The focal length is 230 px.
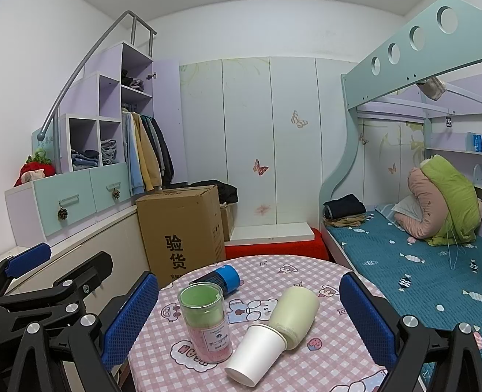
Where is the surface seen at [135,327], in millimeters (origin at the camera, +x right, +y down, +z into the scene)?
(-46, 55, 77)

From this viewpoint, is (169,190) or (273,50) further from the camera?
(273,50)

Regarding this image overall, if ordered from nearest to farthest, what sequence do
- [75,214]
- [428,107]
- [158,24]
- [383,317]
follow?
[383,317] < [75,214] < [428,107] < [158,24]

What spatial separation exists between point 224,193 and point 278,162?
50.9 centimetres

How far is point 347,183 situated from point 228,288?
161.0 cm

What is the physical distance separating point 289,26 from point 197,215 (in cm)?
177.6

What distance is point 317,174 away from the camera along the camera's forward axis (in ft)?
5.85

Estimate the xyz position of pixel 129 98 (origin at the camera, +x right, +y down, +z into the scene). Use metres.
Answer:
(-0.889, -0.782, 1.531)

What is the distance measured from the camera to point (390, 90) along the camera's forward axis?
3.067ft

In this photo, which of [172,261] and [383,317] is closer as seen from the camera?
[383,317]

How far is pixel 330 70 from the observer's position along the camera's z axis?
5.246ft

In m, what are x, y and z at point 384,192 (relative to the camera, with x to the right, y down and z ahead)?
(1.283, -0.046, 1.732)

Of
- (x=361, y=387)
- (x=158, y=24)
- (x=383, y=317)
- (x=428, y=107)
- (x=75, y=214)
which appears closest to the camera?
(x=383, y=317)

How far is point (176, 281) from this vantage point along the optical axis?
1.881 feet

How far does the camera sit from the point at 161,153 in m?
1.60

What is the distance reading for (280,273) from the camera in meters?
0.57

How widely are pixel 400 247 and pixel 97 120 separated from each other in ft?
6.31

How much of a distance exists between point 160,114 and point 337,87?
58.48 inches

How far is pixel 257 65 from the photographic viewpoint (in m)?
1.65

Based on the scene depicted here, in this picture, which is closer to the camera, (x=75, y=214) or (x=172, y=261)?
(x=75, y=214)

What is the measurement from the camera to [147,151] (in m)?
1.41

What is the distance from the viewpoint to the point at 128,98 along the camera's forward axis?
148.5cm

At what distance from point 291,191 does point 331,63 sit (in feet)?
3.90
